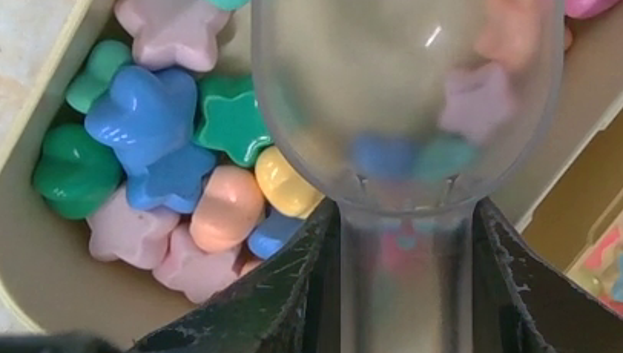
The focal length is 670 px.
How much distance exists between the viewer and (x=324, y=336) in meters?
0.093

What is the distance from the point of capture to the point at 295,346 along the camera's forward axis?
0.076m

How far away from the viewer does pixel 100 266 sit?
0.180 m

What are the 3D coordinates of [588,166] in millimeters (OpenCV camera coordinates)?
(68, -2, 155)

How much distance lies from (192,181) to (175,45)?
0.034m

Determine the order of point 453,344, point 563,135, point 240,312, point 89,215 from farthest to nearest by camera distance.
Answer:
point 89,215, point 563,135, point 453,344, point 240,312

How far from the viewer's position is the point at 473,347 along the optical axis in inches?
4.42

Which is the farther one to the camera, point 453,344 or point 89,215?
point 89,215

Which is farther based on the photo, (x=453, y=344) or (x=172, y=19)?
(x=172, y=19)

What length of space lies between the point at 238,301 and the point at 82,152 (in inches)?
3.25

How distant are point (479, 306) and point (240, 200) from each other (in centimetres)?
7.7

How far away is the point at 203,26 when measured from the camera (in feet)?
0.493

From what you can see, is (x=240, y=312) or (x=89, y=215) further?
(x=89, y=215)

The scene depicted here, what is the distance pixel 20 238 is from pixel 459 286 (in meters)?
0.098

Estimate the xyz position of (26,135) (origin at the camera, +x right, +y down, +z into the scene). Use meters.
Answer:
(-0.056, -0.009, 0.145)

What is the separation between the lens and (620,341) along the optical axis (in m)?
0.071

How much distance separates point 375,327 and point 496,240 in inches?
1.17

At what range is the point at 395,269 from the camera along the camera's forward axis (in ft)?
0.414

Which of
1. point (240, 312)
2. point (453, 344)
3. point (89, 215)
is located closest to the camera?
point (240, 312)

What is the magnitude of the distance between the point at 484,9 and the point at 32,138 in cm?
9.8

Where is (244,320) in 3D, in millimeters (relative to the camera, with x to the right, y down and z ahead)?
(-8, 17, 85)

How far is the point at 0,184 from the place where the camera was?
14.6cm

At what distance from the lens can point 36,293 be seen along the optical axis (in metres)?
0.163
